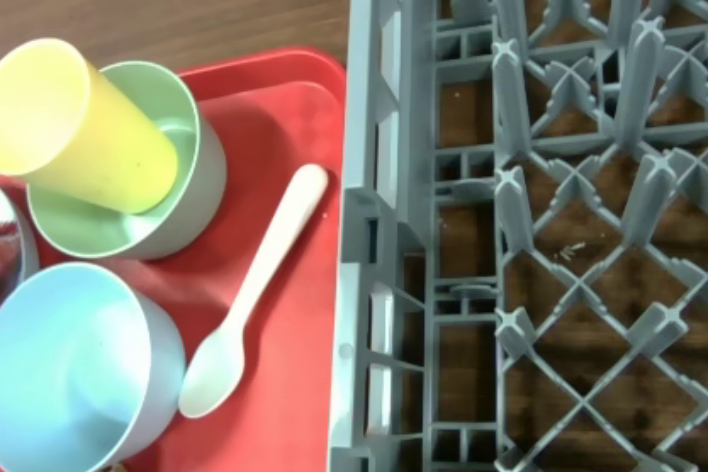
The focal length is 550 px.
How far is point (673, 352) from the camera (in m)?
0.261
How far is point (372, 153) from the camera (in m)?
0.217
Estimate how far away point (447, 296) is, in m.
0.280
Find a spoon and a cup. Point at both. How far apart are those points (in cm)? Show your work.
Spoon: at (216, 367), depth ≈ 31.0 cm
Cup: at (61, 134), depth ≈ 29.4 cm
Gap in the image plane ≈ 14.9 cm
Depth gap = 31.0 - 29.4 = 1.6 cm
Total distance = √(gap in the image plane² + depth gap²) = √(14.9² + 1.6²) = 15.0 cm
